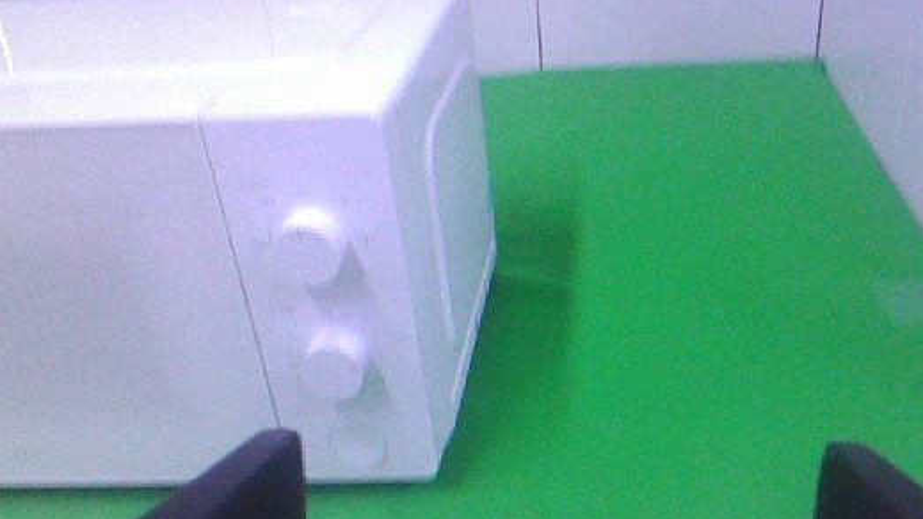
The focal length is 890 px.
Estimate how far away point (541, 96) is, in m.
1.134
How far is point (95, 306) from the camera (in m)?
0.498
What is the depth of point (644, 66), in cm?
120.3
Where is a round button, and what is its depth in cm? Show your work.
Position in the image: (312, 240)
Edge pixels: (295, 281), (326, 209)
Apparent size = √((326 - 295)² + (281 - 209)²) = 78 px
True size ≈ 4.2 cm
Distance from the camera = focal length × true size / apparent size = 890 × 4.2 / 78 = 47.9 cm
